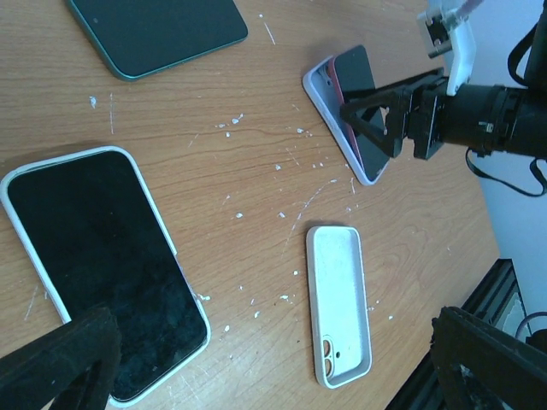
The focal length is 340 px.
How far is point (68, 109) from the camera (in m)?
0.213
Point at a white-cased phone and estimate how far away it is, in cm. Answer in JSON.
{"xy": [102, 265], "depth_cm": 20.0}
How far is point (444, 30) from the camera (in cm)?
27.9
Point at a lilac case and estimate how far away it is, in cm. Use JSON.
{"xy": [329, 115], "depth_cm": 36.9}
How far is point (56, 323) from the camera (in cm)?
19.0
